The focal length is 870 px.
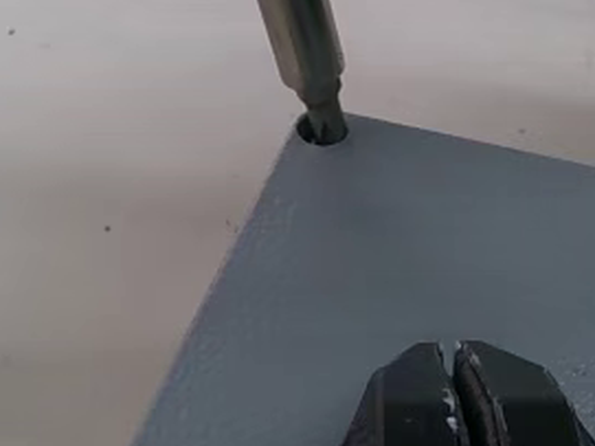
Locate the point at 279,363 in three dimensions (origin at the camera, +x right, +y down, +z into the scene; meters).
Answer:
(-0.002, 0.017, 0.105)

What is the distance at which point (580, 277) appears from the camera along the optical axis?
0.363ft

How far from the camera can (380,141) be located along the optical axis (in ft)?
0.422

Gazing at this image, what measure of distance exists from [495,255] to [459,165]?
17mm

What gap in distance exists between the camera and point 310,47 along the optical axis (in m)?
0.115

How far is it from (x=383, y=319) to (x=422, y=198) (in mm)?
22

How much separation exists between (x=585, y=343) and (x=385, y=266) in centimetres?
2.7

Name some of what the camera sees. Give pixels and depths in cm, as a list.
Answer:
- lid [543,326]: 10.6 cm

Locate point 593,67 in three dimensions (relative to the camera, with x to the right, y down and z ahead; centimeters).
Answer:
(7.6, -4.0, 22.2)

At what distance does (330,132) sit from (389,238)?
2.0 centimetres

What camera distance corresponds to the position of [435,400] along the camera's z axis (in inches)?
3.15

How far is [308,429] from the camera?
9.9 centimetres

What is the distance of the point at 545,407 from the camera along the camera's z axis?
0.260 ft

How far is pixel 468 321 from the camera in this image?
0.106m

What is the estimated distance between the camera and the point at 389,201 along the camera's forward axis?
12.2 cm
